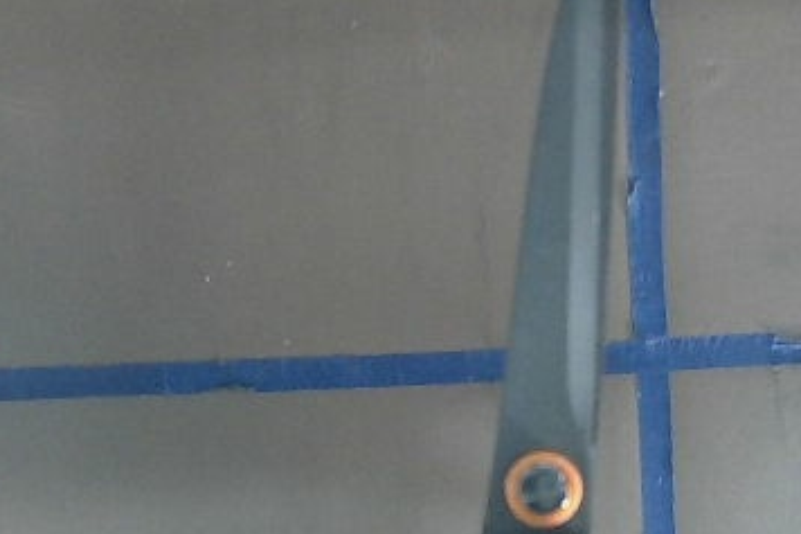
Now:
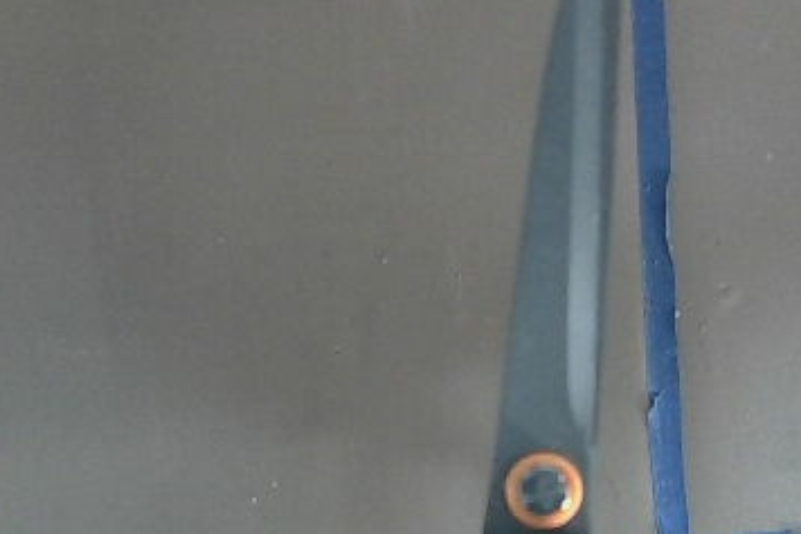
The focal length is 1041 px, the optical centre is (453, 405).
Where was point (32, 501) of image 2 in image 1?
out of view
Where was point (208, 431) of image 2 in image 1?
[161, 204]
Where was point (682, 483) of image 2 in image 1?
[661, 277]
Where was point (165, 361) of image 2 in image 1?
[119, 128]
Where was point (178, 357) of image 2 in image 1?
[133, 123]
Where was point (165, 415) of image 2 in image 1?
[117, 186]
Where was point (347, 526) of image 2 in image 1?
[305, 311]
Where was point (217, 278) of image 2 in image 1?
[177, 40]
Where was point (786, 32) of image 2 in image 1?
out of view
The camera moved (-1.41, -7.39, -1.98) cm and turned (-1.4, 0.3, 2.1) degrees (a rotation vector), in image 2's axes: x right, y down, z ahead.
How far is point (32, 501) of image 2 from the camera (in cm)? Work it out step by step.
In image 1: out of view, so can't triangulate
Estimated depth: about 33.8 cm
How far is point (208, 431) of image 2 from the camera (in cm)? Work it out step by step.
In image 1: (161, 204)
Lens distortion: small
Corrected for the turn = (161, 204) rotated by (1.4, -0.3, -2.1) degrees = (146, 188)
Parallax in y = 188 - 431 = -243 px
Pixels from centre = 188 - 405 = -217 px
Depth = (focal length * move down - pixels from centre * move ahead) / parallax = (1041 * (-7.39) - (-217) * (-1.98)) / (-243) = (-7692.99 - 429.66) / (-243) = -8122.65 / (-243) = 33.4 cm
